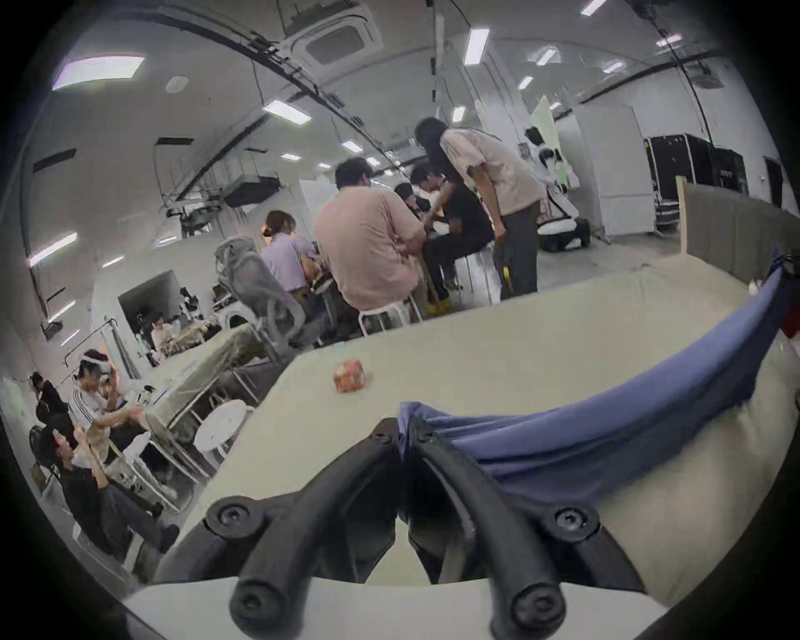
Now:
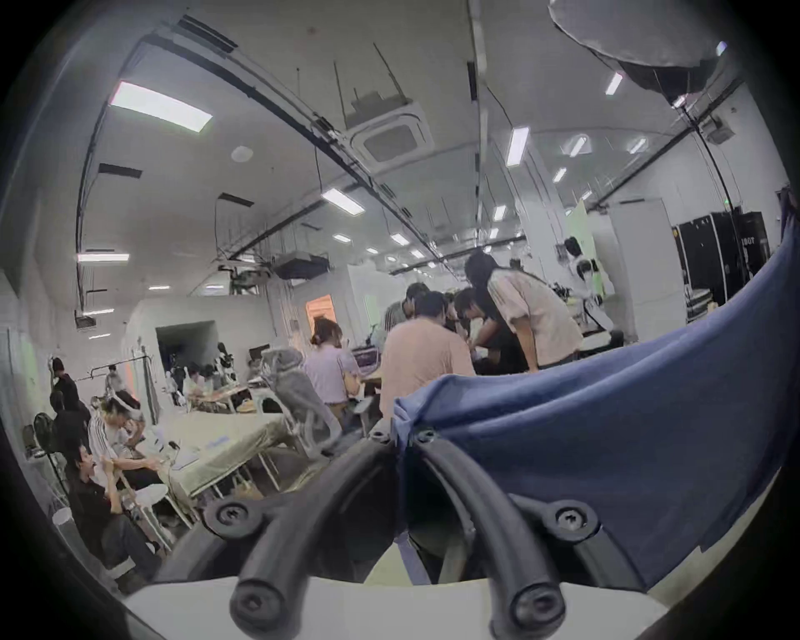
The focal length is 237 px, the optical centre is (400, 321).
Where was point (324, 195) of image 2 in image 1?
[266, 108]
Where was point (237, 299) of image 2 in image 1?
[191, 242]
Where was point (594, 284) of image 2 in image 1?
[558, 173]
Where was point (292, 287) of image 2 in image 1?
[245, 214]
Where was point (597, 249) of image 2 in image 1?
[561, 144]
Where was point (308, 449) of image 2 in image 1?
[275, 344]
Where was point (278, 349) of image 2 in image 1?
[229, 241]
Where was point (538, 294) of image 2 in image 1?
[495, 148]
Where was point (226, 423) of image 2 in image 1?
[196, 352]
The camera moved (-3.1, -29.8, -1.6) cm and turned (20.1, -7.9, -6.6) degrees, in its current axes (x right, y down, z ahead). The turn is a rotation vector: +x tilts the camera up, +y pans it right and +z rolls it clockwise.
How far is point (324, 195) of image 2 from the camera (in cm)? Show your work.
Match in image 1: (266, 108)
Lens distortion: too large to triangulate
Estimated depth ≈ 357.1 cm
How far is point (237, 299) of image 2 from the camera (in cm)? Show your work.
Match in image 1: (191, 242)
Lens distortion: too large to triangulate
Estimated depth ≈ 564.0 cm
